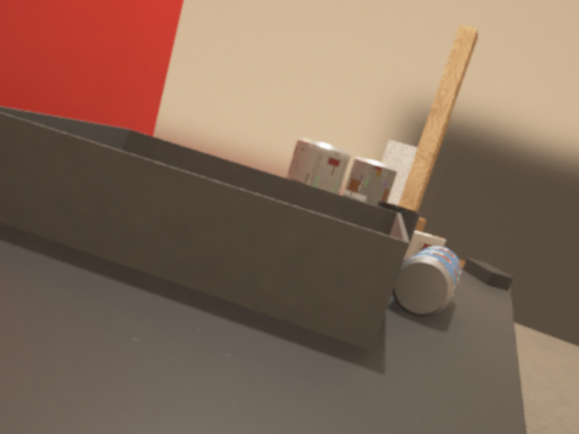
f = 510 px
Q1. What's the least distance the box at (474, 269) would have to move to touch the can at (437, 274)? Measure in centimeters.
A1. 21.1

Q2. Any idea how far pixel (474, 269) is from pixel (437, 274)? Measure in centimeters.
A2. 38.6

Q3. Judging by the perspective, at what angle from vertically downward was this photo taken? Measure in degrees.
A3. 82

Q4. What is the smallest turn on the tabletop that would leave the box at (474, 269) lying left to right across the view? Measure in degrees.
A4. 85

